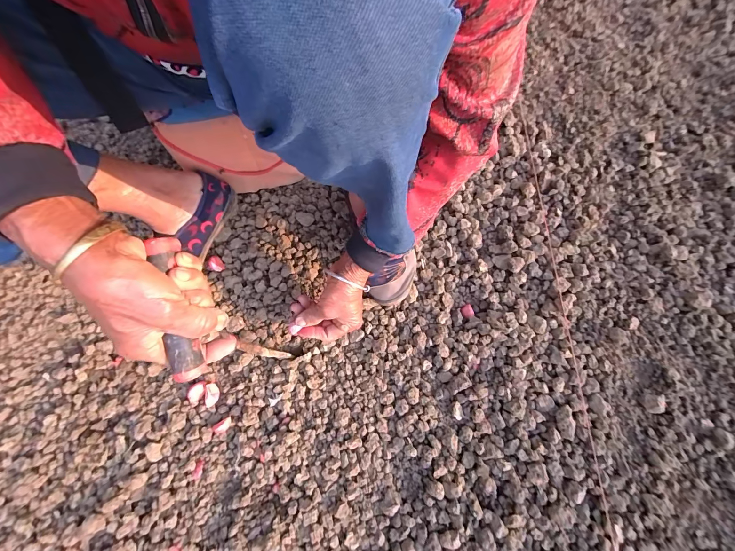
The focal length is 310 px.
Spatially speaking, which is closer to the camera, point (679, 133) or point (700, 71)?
point (679, 133)

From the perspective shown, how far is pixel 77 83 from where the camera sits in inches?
12.26

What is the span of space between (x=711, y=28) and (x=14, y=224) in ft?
3.958

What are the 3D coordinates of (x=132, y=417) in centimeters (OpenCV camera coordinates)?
(-33.6, 20.4, 45.0)

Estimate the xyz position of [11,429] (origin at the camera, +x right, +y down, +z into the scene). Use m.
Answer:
(-0.515, 0.223, 0.455)

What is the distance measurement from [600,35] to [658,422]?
78.1 cm

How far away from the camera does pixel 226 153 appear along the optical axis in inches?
18.81

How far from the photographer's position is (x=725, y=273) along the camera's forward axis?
0.514 m

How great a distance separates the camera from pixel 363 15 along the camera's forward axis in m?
0.098

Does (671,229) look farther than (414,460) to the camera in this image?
Yes

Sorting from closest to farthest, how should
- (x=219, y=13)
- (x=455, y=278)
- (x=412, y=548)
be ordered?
(x=219, y=13), (x=412, y=548), (x=455, y=278)

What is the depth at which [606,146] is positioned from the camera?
0.601 m

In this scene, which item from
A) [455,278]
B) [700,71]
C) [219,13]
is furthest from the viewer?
[700,71]

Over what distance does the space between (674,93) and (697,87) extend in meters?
0.057

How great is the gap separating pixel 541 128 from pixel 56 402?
937 mm

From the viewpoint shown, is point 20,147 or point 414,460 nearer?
point 20,147

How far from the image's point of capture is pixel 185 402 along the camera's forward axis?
46.5 centimetres

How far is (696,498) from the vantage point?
419 mm

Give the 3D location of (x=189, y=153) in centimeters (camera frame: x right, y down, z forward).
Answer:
(-26.4, -18.1, 46.5)

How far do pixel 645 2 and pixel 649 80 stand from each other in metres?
0.227

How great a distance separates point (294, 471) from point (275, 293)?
0.850 ft

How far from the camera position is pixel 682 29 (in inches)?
27.32

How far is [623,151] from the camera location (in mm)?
594
